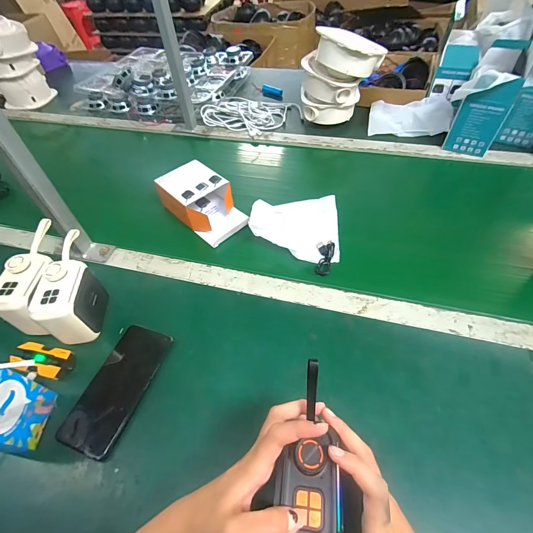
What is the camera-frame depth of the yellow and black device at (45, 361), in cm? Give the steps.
Edges: (9, 355), (73, 368)
Physical size across the line of sight ≈ 8.6 cm
Size in pixels = √((73 − 9)² + (368 − 355)²) = 65 px
Focal length ≈ 300 px
Distance from the camera = focal length × physical size / size in pixels = 300 × 8.6 / 65 = 39.7 cm
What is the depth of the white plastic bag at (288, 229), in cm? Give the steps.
Edges: (248, 225), (338, 225)
Physical size across the line of sight ≈ 16.0 cm
Size in pixels = 338 − 248 = 90 px
Distance from the camera = focal length × physical size / size in pixels = 300 × 16.0 / 90 = 53.3 cm
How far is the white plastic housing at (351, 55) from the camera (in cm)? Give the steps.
Edges: (315, 28), (385, 57)
Physical size across the line of sight ≈ 16.2 cm
Size in pixels = √((385 − 315)² + (57 − 28)²) = 76 px
Distance from the camera = focal length × physical size / size in pixels = 300 × 16.2 / 76 = 63.9 cm
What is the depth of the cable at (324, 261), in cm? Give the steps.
Edges: (327, 242), (325, 276)
Physical size across the line of sight ≈ 5.7 cm
Size in pixels = √((327 − 325)² + (276 − 242)²) = 34 px
Distance from the camera = focal length × physical size / size in pixels = 300 × 5.7 / 34 = 50.3 cm
